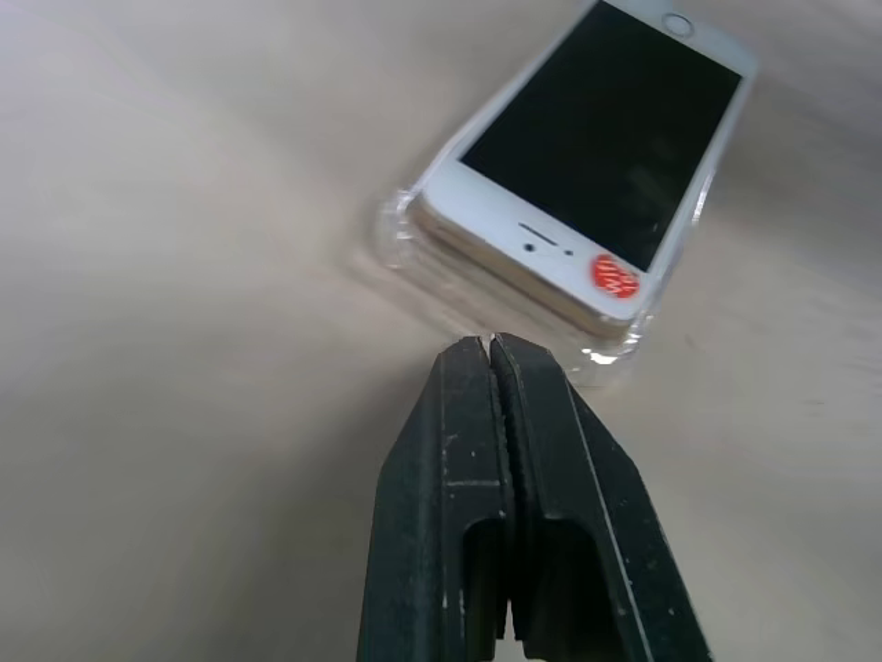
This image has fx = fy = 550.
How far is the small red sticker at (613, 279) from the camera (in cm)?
11.4
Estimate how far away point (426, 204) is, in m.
0.112
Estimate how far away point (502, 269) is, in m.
0.113
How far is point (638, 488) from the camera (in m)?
0.061
